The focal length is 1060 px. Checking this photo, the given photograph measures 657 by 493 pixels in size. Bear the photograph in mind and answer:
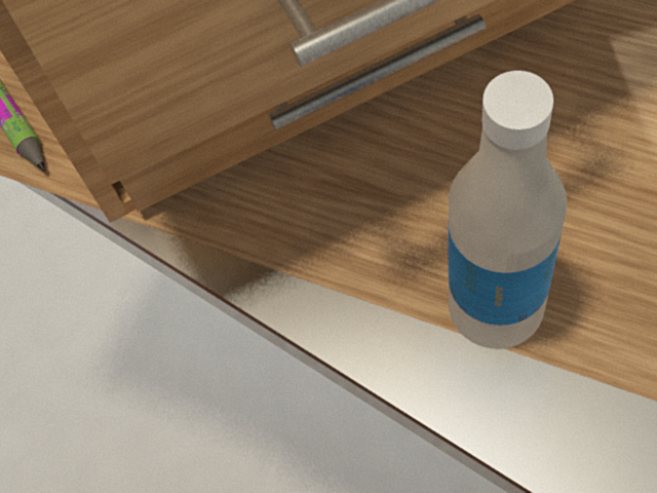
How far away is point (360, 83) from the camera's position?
2.086ft

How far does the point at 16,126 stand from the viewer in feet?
2.422

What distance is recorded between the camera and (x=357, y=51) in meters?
0.524

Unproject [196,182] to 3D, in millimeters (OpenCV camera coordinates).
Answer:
(-87, -43, 706)

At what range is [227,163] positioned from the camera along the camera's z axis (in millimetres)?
705

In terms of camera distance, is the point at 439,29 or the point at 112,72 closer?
the point at 112,72

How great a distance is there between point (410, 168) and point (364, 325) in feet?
0.379

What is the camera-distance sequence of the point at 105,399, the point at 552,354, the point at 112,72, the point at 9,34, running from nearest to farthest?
the point at 112,72 < the point at 9,34 < the point at 552,354 < the point at 105,399

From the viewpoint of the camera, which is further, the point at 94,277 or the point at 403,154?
the point at 94,277

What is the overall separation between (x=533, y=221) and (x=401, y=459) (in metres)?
1.072

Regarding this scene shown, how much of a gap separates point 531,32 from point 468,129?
0.302 ft

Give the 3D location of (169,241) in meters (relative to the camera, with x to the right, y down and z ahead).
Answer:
(-0.105, -0.003, 0.708)

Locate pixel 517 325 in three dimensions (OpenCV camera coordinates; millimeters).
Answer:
(111, 46, 620)

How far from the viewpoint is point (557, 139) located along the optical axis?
71.1 centimetres

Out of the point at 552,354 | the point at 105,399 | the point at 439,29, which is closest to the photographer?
the point at 552,354

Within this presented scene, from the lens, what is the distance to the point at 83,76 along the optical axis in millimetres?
447

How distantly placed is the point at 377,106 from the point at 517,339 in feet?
0.649

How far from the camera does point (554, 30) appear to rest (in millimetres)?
750

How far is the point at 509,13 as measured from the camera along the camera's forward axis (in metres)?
0.715

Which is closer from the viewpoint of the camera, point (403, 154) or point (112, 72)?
point (112, 72)

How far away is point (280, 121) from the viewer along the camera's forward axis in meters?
0.630

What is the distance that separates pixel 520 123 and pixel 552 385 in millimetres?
237

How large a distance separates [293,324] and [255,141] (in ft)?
0.405
